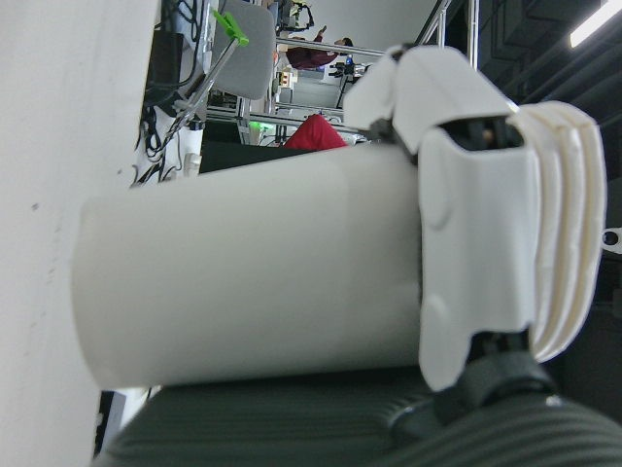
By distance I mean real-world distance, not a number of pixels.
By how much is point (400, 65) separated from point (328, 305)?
2.36 inches

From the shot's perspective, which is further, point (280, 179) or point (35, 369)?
point (35, 369)

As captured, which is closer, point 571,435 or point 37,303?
point 571,435

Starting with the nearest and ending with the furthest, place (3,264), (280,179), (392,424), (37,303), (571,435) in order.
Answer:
1. (571,435)
2. (392,424)
3. (280,179)
4. (3,264)
5. (37,303)

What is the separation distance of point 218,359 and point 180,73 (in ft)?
1.91

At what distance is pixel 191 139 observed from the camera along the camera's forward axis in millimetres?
1050

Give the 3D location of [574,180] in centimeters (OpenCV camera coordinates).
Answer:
(5.5, -1.2, 9.3)

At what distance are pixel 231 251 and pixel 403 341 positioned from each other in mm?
50

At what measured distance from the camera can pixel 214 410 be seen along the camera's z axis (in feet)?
0.35

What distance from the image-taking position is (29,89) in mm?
265

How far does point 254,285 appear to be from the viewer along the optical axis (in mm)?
118

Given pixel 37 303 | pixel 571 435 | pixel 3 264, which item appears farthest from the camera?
pixel 37 303

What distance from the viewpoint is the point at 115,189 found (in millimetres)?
408

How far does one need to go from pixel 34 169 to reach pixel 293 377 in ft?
0.80

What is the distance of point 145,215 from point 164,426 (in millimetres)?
53

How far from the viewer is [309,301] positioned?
0.11 metres

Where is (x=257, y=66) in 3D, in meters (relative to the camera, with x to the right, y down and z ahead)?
(-0.203, -0.625, 1.656)

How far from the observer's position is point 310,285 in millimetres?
111

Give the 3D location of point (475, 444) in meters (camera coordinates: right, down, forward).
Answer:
(0.027, 0.034, 0.074)

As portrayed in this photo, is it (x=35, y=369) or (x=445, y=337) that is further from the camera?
(x=35, y=369)

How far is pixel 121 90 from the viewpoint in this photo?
1.313 feet

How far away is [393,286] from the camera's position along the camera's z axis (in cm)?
11.1

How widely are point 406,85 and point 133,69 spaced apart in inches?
15.44
